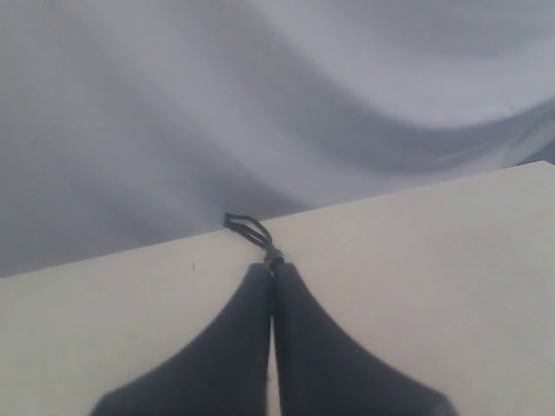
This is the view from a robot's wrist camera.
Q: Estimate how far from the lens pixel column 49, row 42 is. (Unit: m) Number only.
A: 0.717
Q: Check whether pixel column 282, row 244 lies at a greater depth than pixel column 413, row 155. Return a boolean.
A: false
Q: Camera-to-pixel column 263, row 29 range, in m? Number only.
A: 0.799
